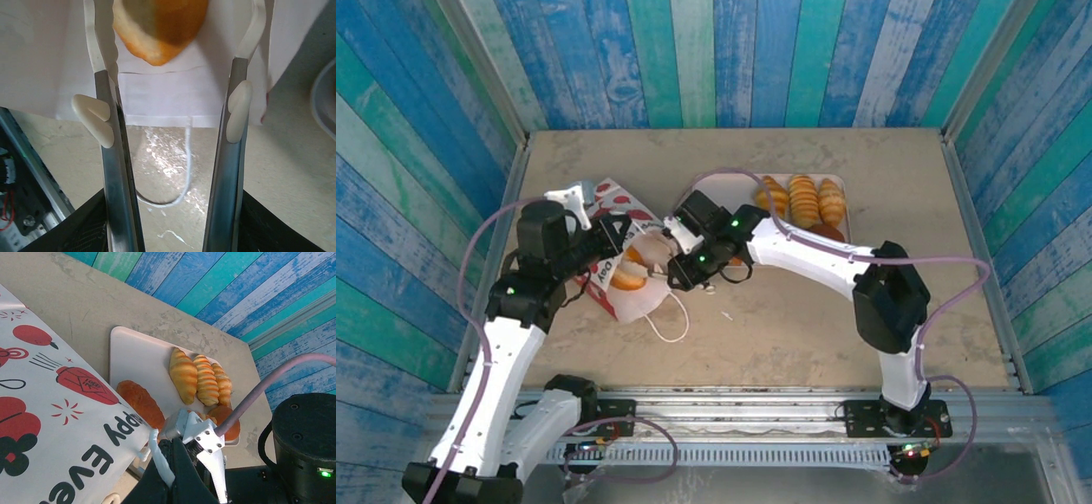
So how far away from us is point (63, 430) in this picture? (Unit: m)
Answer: It's roughly 0.147 meters from the lens.
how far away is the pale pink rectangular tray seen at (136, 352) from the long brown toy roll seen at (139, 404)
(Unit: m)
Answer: My estimate is 0.153 meters.
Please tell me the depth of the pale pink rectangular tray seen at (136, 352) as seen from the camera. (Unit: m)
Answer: 0.477 meters.
